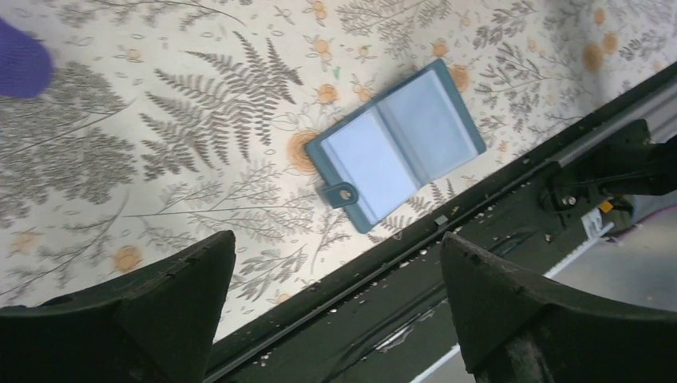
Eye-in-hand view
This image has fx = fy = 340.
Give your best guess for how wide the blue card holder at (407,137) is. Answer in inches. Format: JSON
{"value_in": 4.0}
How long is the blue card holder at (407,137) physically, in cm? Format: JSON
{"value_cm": 15.7}
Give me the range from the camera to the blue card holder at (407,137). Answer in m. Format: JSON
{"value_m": 0.333}
